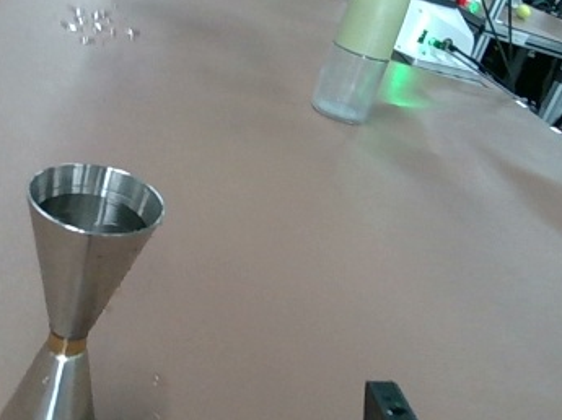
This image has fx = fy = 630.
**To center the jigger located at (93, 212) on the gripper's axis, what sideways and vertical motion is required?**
left: 0.036 meters and up: 0.035 meters

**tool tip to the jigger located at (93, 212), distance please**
0.085 meters

